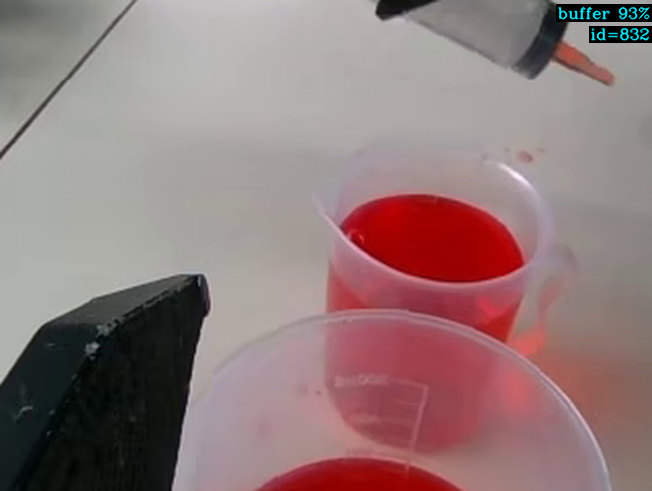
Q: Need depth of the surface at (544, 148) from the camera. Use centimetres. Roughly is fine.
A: 45
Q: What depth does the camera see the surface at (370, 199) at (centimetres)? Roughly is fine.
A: 30
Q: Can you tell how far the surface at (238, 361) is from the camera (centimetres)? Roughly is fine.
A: 19
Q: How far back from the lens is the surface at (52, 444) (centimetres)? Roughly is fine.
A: 6
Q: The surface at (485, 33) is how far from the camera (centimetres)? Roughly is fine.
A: 33
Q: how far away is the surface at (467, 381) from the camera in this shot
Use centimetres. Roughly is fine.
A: 21
